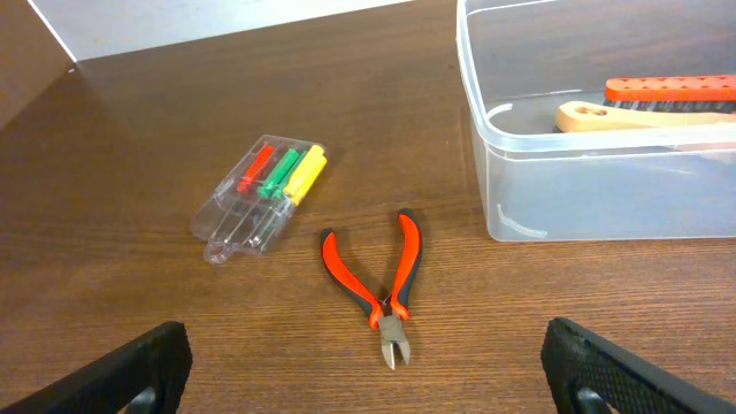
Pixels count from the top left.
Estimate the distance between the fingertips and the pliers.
12.9 cm
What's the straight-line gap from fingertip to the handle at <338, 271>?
15.3 cm
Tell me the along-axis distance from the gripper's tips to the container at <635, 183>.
10.6 cm
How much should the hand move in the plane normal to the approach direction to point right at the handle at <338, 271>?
left 1.9 cm / down 7.4 cm
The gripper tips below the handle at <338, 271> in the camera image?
yes
